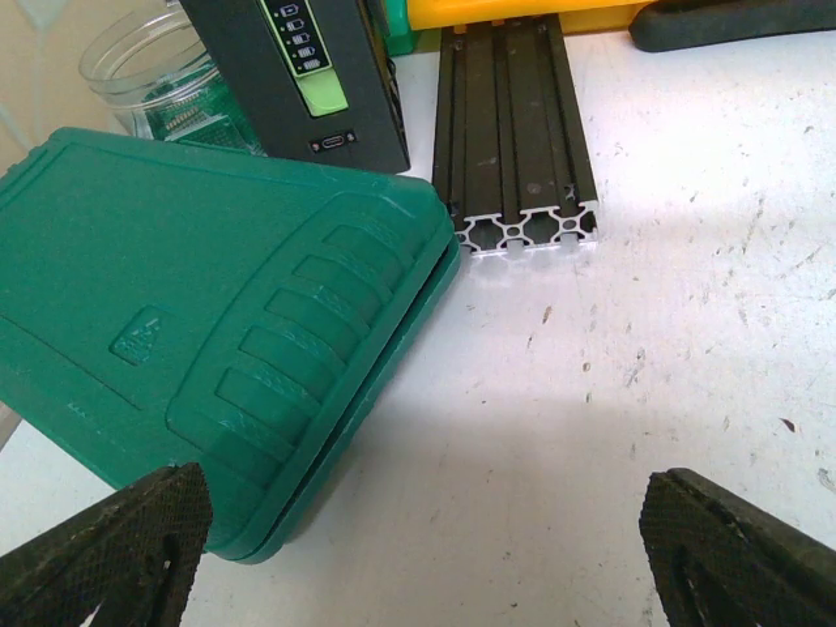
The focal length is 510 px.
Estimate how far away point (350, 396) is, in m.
0.146
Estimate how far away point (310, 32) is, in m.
0.185
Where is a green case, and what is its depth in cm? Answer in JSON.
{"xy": [196, 340], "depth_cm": 14.3}
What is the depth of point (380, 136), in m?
0.222
